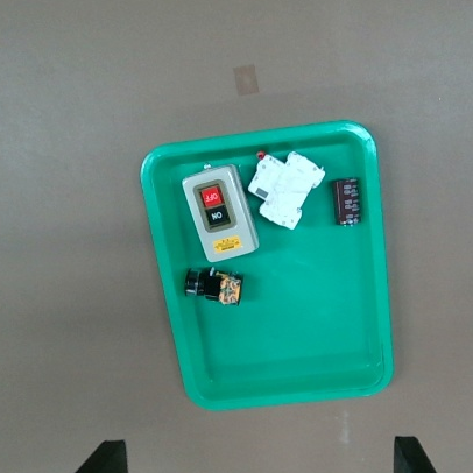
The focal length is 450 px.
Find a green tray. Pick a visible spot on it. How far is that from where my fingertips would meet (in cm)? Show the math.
Where the fingertips would meet: at (263, 447), depth ≈ 16.4 cm
Green tray: at (306, 336), depth ≈ 57.8 cm
Ahead = object depth − fingertip depth = 57.8 − 16.4 = 41.4 cm
Right of the fingertips ≈ 3.0 cm
Down from the fingertips ≈ 1.4 cm
Straight-line distance = √(ahead² + right² + down²) = √(41.4² + 3.0² + 1.4²) = 41.5 cm
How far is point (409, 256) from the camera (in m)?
0.547
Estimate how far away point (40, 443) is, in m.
0.636
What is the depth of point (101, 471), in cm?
13.0
